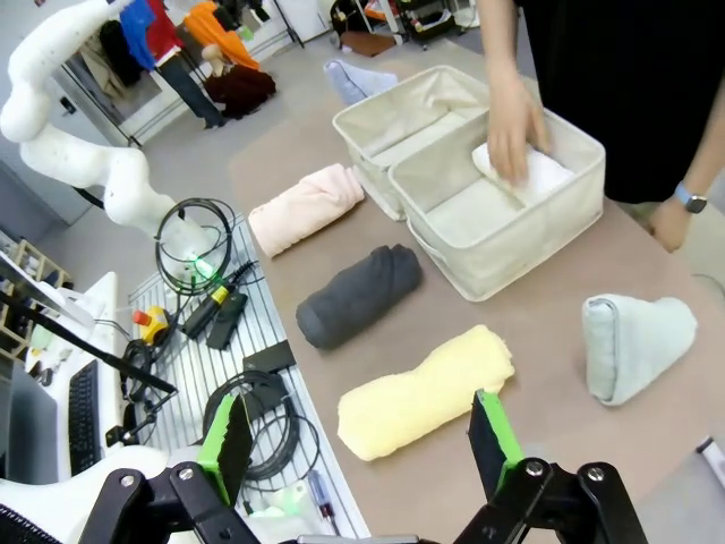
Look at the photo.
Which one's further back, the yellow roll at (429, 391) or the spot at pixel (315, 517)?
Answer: spot at pixel (315, 517)
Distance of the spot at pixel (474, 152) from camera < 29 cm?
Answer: no
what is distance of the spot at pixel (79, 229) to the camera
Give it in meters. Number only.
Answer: 3.637
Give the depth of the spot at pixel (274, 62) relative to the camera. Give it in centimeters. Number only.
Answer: 373.4
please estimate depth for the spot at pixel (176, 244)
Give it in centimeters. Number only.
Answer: 99.8
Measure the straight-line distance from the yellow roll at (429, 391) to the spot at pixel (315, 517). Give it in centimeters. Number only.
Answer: 35.6
